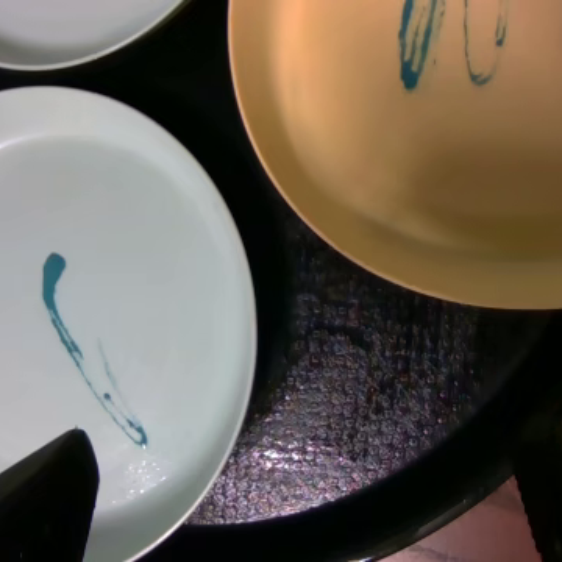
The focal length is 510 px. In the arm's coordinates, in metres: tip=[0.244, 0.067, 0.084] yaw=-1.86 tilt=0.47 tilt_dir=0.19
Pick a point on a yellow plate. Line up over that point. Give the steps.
Yellow plate: pixel (531, 149)
Going straight down, the gripper lands at: (351, 373)
Gap right in the image: about 0.055 m
Gap up in the image: about 0.074 m
Image right, in the arm's axes = (cos(yaw), sin(yaw)) = (cos(-1.86), sin(-1.86)) = (-0.285, -0.958)
Image up, in the arm's axes = (-sin(yaw), cos(yaw)) = (0.958, -0.285)
Move = gap right * image right + gap up * image up = 0.055 * (-0.285, -0.958) + 0.074 * (0.958, -0.285) = (0.055, -0.074) m
New position = tip + move = (0.244, 0.067) + (0.055, -0.074) = (0.299, -0.007) m
Distance to move = sqrt(0.055^2 + (-0.074)^2) = 0.092 m
Lined up to begin with (within 0.02 m)? 0.092 >= 0.02, so no
